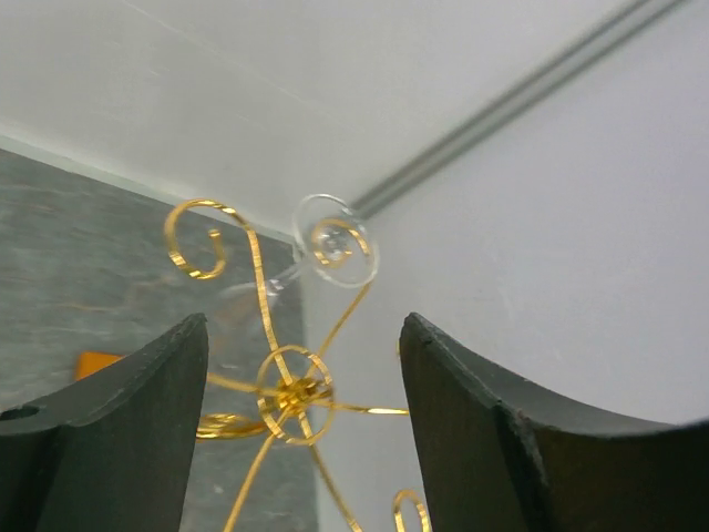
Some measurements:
What is the depth value of the spot at pixel (300, 70)?
[A] 13.9 in
[B] 32.3 in
[C] 21.2 in
[D] 49.2 in
C
Which has the larger depth value, the spot at pixel (658, 157) or the spot at pixel (271, 481)?
[A] the spot at pixel (271, 481)
[B] the spot at pixel (658, 157)
A
From this vantage point, how far off is the spot at pixel (229, 101)?
[A] 11.0 in
[B] 15.5 in
[C] 22.0 in
[D] 7.7 in
C
Which of the two, the spot at pixel (475, 377) or the spot at pixel (566, 142), is further from the camera?
[A] the spot at pixel (566, 142)
[B] the spot at pixel (475, 377)
A
What's the depth to the spot at pixel (54, 167)?
[A] 22.1 in
[B] 6.1 in
[C] 14.4 in
[D] 9.4 in
A
What's the straight distance from the spot at pixel (566, 142) over to the spot at pixel (271, 481)?
[A] 21.1 in
[B] 32.2 in
A
